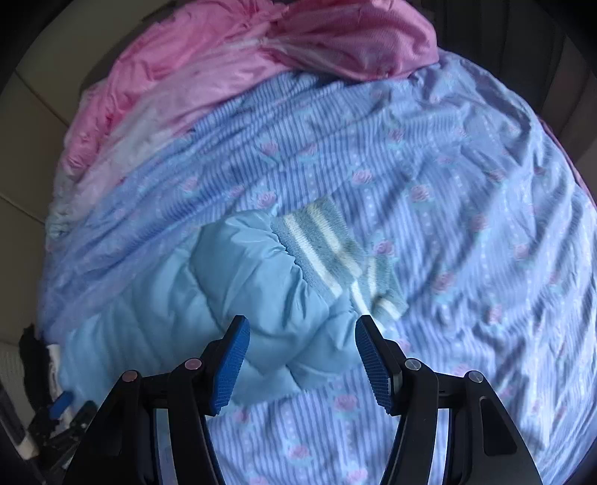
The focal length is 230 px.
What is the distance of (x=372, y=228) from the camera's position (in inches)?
7.63

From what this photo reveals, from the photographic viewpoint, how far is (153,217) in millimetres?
244

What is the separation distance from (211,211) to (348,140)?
0.567 ft

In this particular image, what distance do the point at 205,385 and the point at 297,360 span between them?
0.093 m

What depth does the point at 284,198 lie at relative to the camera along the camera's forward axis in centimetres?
22.4

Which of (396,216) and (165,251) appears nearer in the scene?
(396,216)

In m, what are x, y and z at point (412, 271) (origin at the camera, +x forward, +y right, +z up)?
(0.176, 0.093, -0.013)

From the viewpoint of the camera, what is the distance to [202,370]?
69 millimetres

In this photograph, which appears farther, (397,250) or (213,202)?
(213,202)

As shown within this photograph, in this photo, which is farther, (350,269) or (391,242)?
(391,242)

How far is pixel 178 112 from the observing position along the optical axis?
27.2 centimetres

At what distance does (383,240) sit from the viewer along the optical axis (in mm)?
188

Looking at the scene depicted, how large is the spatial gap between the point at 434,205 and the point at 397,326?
0.115 meters

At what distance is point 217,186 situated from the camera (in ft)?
0.805

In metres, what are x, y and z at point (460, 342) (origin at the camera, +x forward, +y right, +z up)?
(0.147, 0.131, -0.071)

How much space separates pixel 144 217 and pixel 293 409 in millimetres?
280

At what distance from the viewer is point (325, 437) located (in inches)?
6.11
